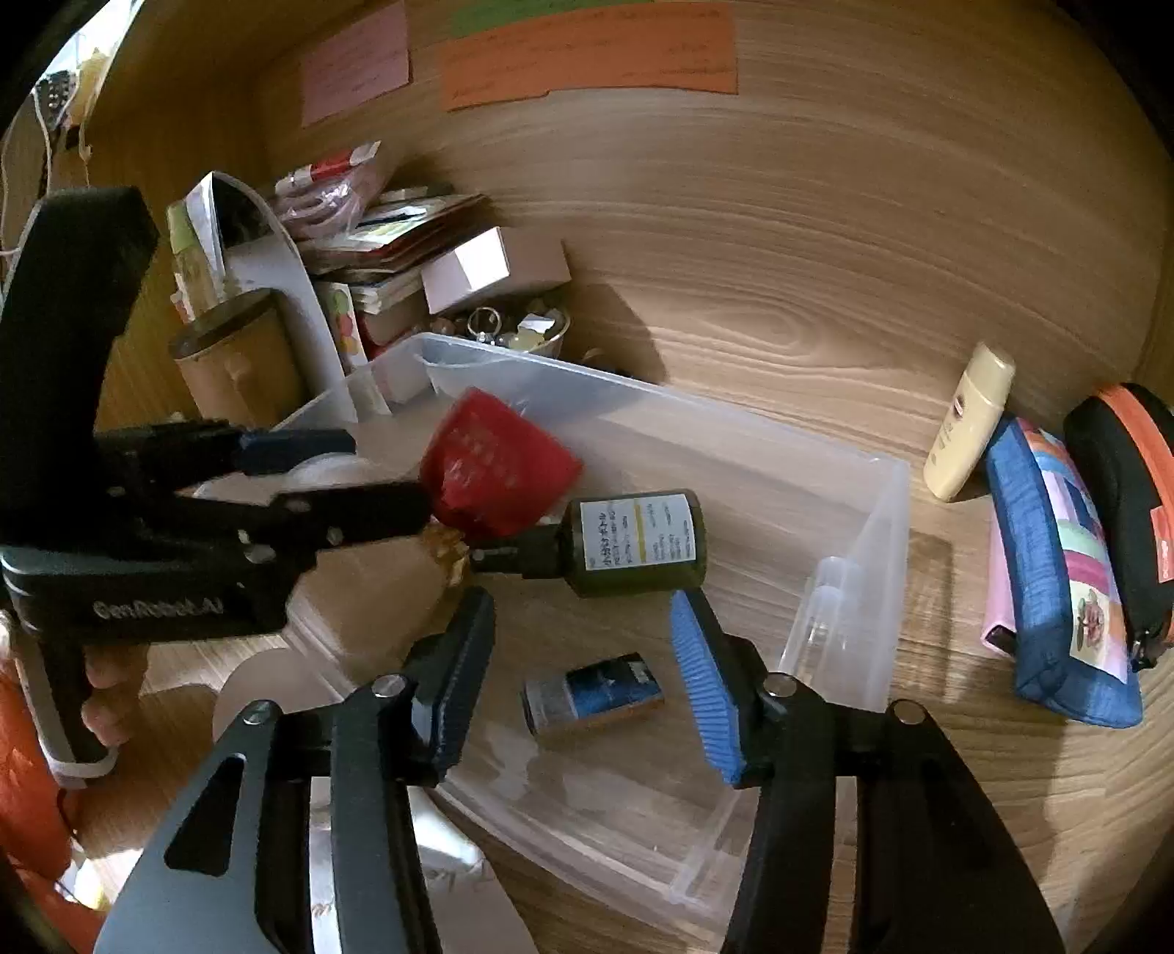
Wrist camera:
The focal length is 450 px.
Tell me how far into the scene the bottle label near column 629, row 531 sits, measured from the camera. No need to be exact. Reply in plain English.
The depth of the bottle label near column 629, row 531 is 7 in.
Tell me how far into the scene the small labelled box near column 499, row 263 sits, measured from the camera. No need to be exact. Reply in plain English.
The depth of the small labelled box near column 499, row 263 is 9 in.
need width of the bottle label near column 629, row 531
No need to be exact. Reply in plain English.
The estimated width of the bottle label near column 629, row 531 is 1 in.
